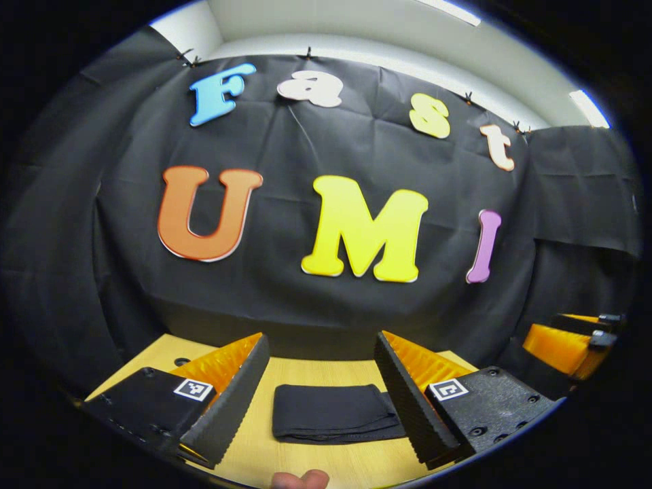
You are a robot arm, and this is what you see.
Q: What's the distance to the surface at <423, 305> from the camera position?
A: The camera is 0.617 m from the surface at <423, 305>.
Q: How much distance separates the camera from the surface at <193, 332>?
A: The camera is 0.537 m from the surface at <193, 332>.
Q: What depth would a depth sensor at the camera report for the surface at <228, 182>?
A: About 0.533 m.
Q: In three-dimensional space, how far apart are the surface at <193, 332> and the surface at <439, 170>?
A: That's roughly 0.997 m.
Q: From this vantage point, how far off is the surface at <178, 204>?
A: Estimated at 0.508 m.
Q: Given the surface at <439, 170> and the surface at <190, 286>, return the one closer to the camera.
A: That would be the surface at <190, 286>.
